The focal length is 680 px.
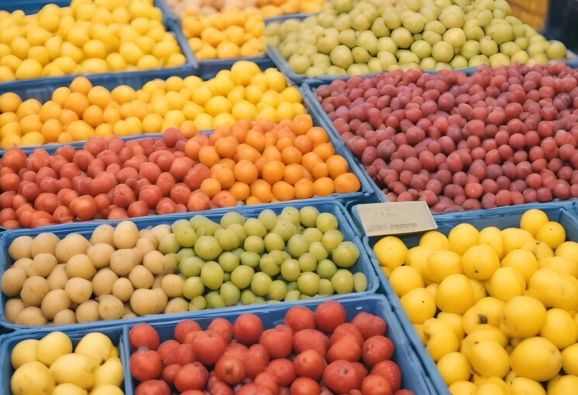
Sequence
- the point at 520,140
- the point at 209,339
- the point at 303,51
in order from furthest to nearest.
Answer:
the point at 303,51
the point at 520,140
the point at 209,339

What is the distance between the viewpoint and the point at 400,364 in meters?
1.88

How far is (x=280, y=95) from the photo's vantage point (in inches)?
126

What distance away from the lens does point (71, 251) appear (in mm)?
2152

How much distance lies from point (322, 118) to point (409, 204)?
803 mm

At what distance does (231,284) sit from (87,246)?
1.57 feet

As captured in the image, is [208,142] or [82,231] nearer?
[82,231]

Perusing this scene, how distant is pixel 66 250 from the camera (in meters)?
2.16

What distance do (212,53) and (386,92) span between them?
1.14 meters

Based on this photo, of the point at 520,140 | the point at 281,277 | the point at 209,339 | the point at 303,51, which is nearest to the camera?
the point at 209,339

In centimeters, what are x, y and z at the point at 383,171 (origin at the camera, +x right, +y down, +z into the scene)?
(36, -10, 261)

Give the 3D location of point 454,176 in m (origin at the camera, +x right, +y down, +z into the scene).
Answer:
(0.63, -0.08, 2.56)

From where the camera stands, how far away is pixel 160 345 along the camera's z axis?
6.40 feet

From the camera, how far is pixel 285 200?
8.31 ft

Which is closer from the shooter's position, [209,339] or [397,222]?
[209,339]

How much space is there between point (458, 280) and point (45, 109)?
196 centimetres

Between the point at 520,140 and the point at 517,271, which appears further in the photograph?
the point at 520,140

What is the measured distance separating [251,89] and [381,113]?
2.18 feet

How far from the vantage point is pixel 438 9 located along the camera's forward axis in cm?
364

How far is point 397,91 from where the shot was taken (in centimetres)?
299

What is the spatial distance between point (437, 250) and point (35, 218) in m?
1.36

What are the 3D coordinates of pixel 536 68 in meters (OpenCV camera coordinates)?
(1.13, -0.59, 3.08)

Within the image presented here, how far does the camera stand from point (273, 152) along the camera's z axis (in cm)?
265
